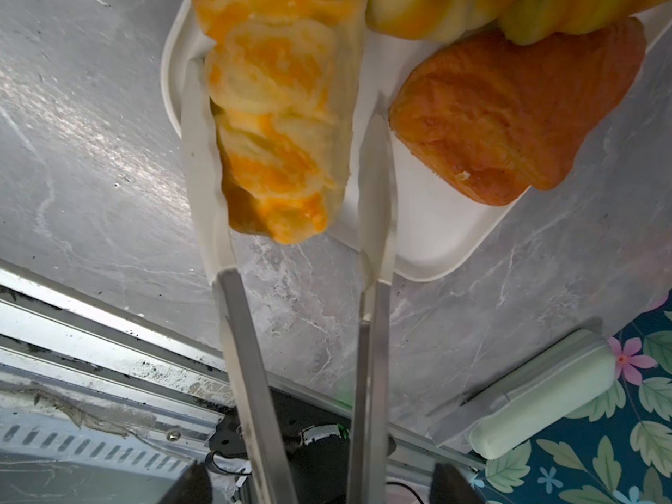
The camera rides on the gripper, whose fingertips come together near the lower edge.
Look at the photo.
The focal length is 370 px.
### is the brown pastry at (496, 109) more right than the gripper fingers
yes

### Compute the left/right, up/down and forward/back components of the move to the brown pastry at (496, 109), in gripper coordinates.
right: 0.087m, up: 0.074m, forward: 0.128m

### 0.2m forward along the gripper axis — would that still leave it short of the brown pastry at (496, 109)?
no

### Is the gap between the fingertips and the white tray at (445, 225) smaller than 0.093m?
no

